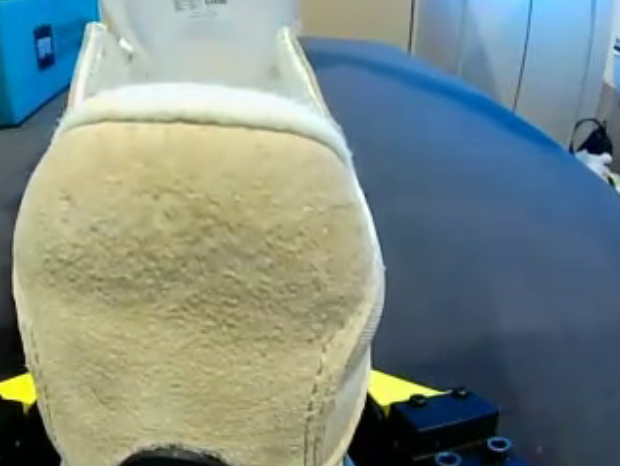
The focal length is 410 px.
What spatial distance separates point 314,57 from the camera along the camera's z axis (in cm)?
70.1

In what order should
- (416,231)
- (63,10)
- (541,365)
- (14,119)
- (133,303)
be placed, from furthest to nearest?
(63,10)
(14,119)
(416,231)
(541,365)
(133,303)

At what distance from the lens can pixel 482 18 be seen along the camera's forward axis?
2000mm

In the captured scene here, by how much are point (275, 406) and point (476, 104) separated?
585mm

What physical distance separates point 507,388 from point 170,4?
20.1 cm

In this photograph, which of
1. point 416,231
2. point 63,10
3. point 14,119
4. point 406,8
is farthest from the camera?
point 406,8

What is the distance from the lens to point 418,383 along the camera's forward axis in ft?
0.52

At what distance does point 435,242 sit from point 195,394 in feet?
0.69

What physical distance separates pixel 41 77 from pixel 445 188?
1.485ft

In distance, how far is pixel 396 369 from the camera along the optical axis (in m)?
0.16

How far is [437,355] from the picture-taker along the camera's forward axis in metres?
0.17

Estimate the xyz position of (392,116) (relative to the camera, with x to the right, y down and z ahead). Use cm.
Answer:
(9.8, -12.9, 44.9)

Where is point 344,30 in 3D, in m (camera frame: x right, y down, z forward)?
(0.230, -1.072, 2.032)

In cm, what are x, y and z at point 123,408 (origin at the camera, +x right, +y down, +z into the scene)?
(-2.7, 2.7, 5.4)

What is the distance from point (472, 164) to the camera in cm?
35.4

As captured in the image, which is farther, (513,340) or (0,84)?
(0,84)

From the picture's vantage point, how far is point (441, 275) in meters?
0.22

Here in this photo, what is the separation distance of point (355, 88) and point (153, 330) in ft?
1.76

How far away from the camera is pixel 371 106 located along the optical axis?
1.545 feet

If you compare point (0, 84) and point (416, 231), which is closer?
point (416, 231)

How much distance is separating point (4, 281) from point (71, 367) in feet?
0.55

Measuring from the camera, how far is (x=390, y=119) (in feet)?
1.42
